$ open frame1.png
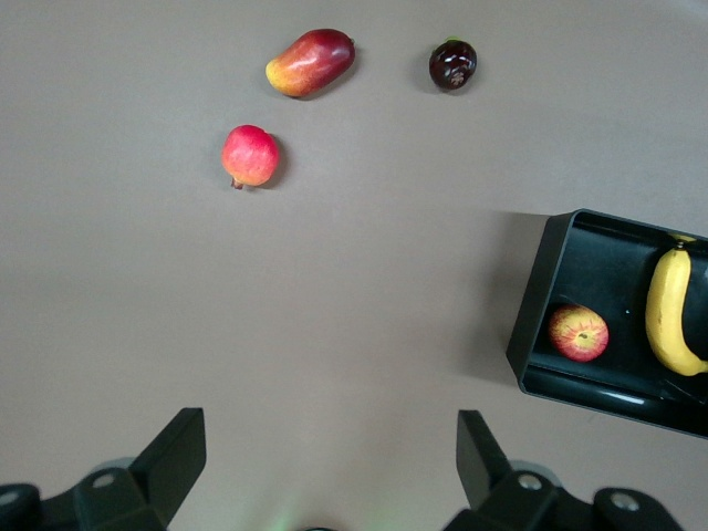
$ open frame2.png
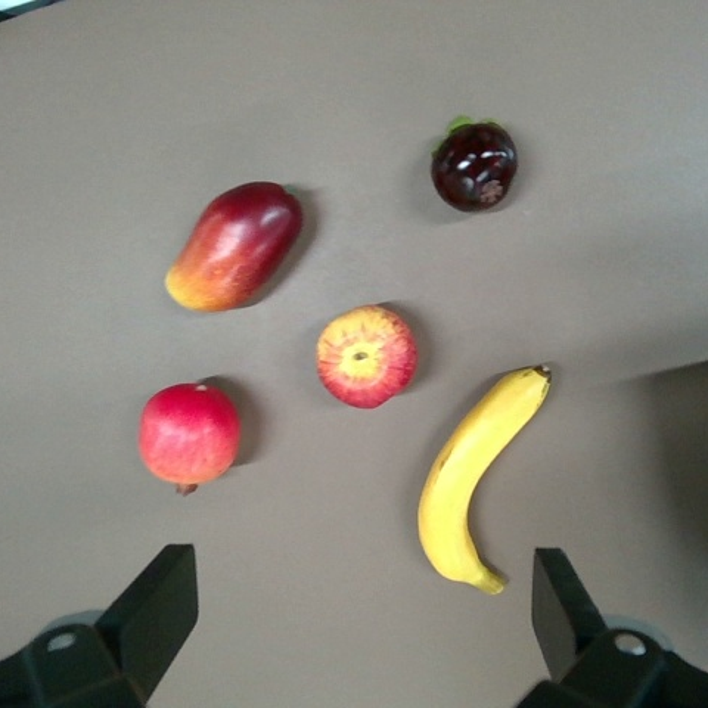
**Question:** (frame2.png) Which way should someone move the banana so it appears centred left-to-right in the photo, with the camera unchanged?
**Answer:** Left

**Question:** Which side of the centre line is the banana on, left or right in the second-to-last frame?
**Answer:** Right

